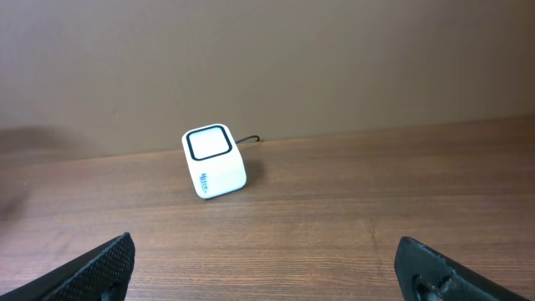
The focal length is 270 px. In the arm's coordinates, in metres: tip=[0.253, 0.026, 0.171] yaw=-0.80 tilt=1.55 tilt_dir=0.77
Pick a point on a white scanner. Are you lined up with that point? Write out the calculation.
White scanner: pixel (214, 160)
Going straight down, the gripper lands: below the image
Error right in the image ≈ -0.107 m
Error up in the image ≈ 0.331 m
Image right, in the arm's axes = (cos(yaw), sin(yaw)) = (cos(-0.80), sin(-0.80)) = (0.697, -0.717)
Image up, in the arm's axes = (-sin(yaw), cos(yaw)) = (0.717, 0.697)
Move = error right × image right + error up × image up = -0.107 × (0.697, -0.717) + 0.331 × (0.717, 0.697) = (0.163, 0.307) m
New position = tip + move = (0.253, 0.026) + (0.163, 0.307) = (0.416, 0.333) m
Length of the move = √(0.163² + 0.307²) = 0.348 m
Lined up (within 0.02 m)? 0.348 ≥ 0.02, so no
